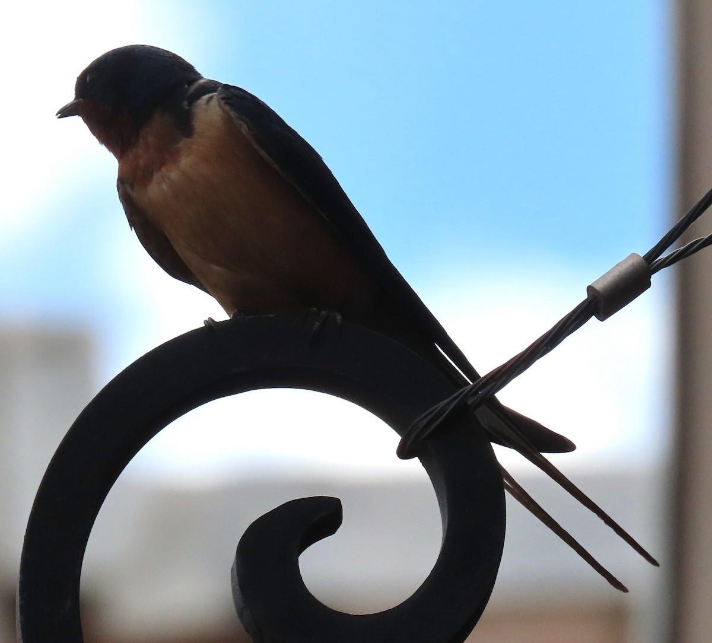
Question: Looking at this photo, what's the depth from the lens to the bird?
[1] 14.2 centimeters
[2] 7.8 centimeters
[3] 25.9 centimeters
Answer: 3

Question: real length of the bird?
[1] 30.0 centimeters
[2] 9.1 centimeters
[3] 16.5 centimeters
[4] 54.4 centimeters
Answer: 3

